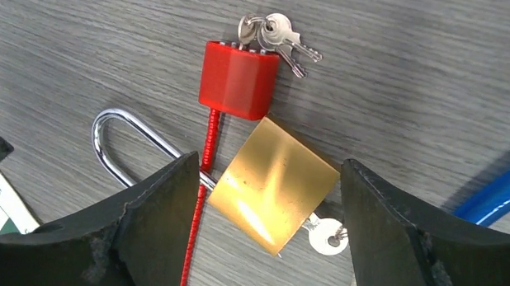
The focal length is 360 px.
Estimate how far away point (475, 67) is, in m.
0.149
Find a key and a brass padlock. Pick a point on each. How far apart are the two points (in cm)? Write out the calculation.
Key: pixel (277, 31), depth ≈ 17.1 cm
Brass padlock: pixel (280, 177), depth ≈ 16.6 cm
Gap in the image plane ≈ 6.9 cm
Depth gap = 17.1 − 16.6 = 0.5 cm
Straight-line distance = √(gap in the image plane² + depth gap²) = √(6.9² + 0.5²) = 6.9 cm
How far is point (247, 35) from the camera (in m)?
0.172
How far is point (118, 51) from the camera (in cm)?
20.5
